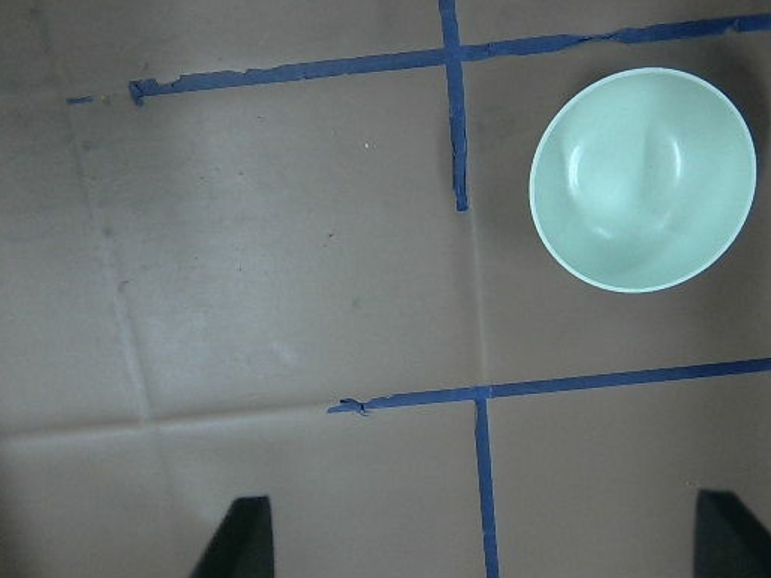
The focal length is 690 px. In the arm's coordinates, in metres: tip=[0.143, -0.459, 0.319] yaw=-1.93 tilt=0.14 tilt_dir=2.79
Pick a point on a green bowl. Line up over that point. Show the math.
Green bowl: pixel (642, 165)
Going straight down, the gripper lands at: (446, 236)
Error right in the picture ≈ 0.130 m
Error up in the picture ≈ 0.048 m
Picture right, in the arm's axes = (cos(yaw), sin(yaw)) = (cos(-1.93), sin(-1.93)) = (-0.352, -0.936)
Picture up, in the arm's axes = (-sin(yaw), cos(yaw)) = (0.936, -0.352)
Move = error right × picture right + error up × picture up = 0.130 × (-0.352, -0.936) + 0.048 × (0.936, -0.352) = (-0.001, -0.139) m
Target = tip + move = (0.143, -0.459) + (-0.001, -0.139) = (0.142, -0.598) m
Distance to move = √((-0.001)² + (-0.139)²) = 0.139 m
Lined up to begin with (within 0.02 m)? 0.139 ≥ 0.02, so no
